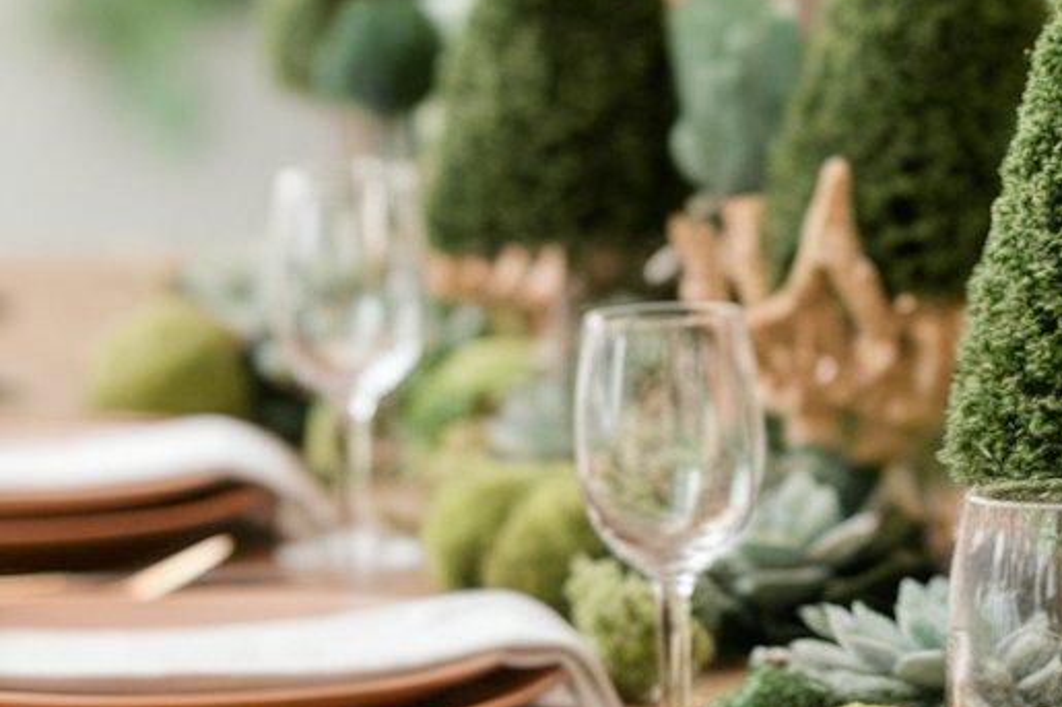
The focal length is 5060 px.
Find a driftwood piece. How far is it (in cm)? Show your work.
Pixel: (830, 326)
Edge pixels: (722, 209), (926, 433)
Span in pixels = √((926 − 722)² + (433 − 209)²) = 303 px
Actual span ≈ 13.8 cm
Distance from the camera = focal length × actual span / span in pixels = 5060 × 13.8 / 303 = 230.5 cm
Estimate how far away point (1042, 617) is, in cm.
148.3
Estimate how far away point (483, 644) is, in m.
1.96
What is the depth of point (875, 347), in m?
2.30
